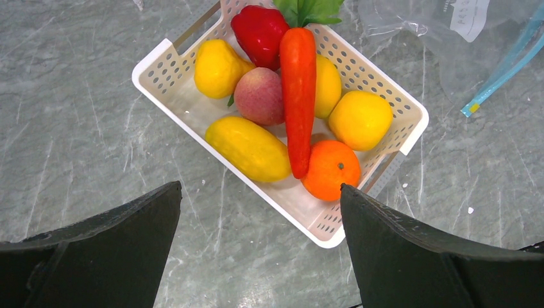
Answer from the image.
Input: Using depth, how far is the orange at 335,167 from the white slotted basket at 163,72 in mm? Use a full sentence.
Output: The distance separating the orange at 335,167 and the white slotted basket at 163,72 is roughly 236 millimeters.
Input: will need to grip the orange at 335,167, how wide is it
Use mm. Use a full sentence.
Output: For the orange at 335,167, the width is 61 millimeters.
